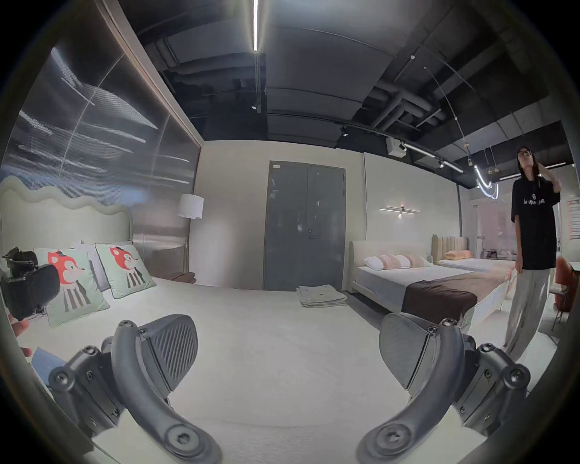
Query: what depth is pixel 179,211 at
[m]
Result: 1.991 m.
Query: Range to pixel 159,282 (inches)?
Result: 43.5 in.
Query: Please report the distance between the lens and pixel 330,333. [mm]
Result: 682 mm.
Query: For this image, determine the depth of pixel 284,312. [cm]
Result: 91.9 cm.
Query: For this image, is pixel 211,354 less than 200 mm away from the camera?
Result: No.
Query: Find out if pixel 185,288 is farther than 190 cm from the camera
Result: No.
